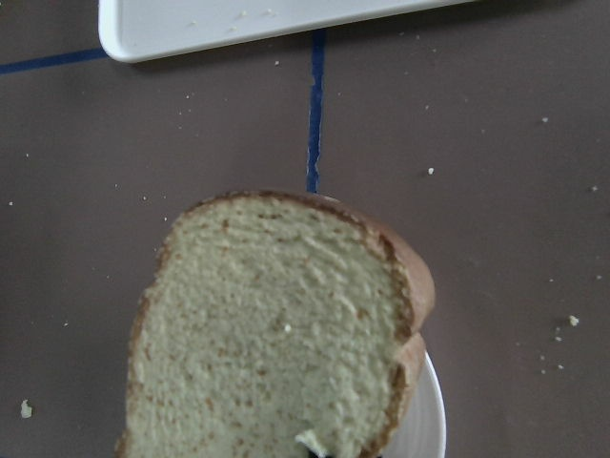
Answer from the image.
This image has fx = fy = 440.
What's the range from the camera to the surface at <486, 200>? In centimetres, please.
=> 28.1 centimeters
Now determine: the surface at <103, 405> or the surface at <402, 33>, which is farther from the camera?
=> the surface at <103, 405>
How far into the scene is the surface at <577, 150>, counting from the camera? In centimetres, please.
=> 26.0 centimeters
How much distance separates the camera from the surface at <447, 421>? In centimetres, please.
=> 29.2 centimeters
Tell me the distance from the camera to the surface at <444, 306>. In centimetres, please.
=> 29.2 centimeters
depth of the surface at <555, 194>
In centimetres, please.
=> 26.5 centimeters
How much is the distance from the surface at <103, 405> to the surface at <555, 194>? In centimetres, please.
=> 42.5 centimeters
